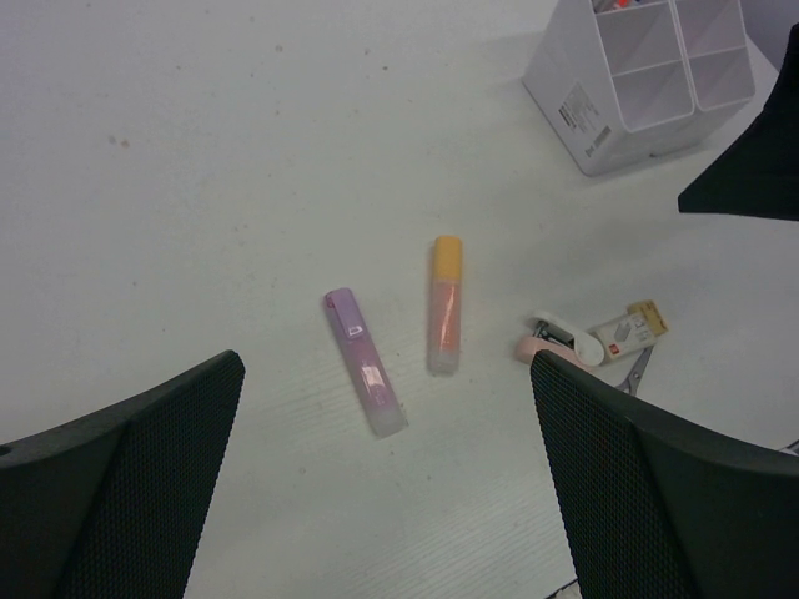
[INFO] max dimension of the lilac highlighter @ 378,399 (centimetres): 12
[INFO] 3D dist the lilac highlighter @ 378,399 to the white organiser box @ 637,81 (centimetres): 38
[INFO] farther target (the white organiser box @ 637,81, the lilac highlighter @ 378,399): white organiser box
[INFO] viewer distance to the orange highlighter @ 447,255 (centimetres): 41
